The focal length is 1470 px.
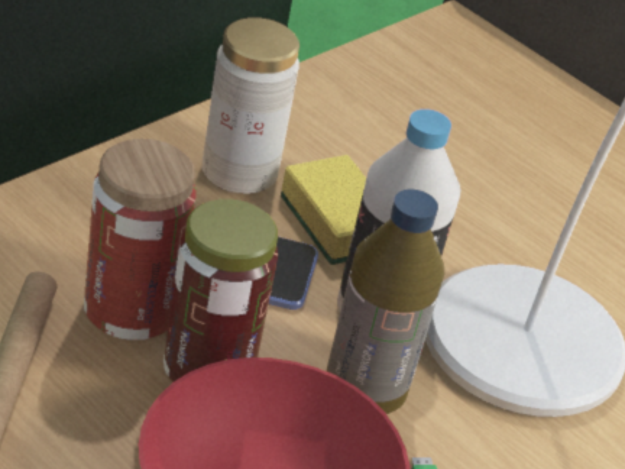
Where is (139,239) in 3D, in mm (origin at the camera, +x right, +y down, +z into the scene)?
(-119, 3, 1015)

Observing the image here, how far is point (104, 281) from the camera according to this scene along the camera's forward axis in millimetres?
1049

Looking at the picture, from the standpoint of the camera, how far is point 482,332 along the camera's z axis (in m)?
1.129

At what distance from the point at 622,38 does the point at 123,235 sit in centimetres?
60.5

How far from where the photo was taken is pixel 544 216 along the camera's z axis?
1285 mm

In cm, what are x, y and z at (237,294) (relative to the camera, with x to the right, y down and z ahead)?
(-5.0, 4.0, 98.2)

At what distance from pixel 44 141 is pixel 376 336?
66.8cm

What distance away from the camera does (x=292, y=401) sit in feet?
3.371

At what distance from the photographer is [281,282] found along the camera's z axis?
114.9 centimetres

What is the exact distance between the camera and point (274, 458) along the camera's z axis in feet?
3.326

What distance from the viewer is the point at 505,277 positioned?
3.885ft

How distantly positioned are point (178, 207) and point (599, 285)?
1.295 feet

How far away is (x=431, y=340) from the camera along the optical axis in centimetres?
111.9
